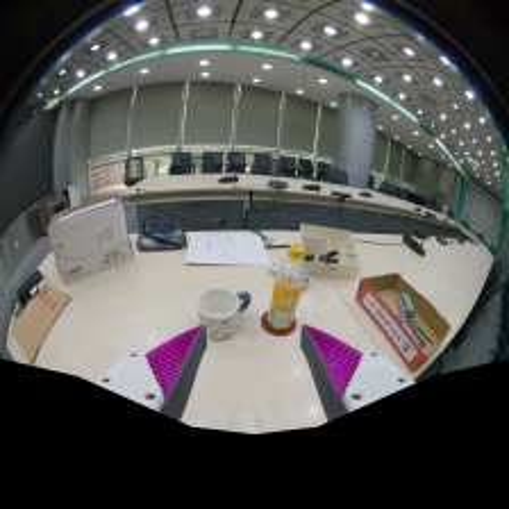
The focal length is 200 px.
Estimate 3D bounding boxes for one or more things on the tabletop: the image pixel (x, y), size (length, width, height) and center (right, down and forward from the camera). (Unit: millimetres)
1. white mug: [221, 310]; [122, 95, 84]; [-67, 136, 428] mm

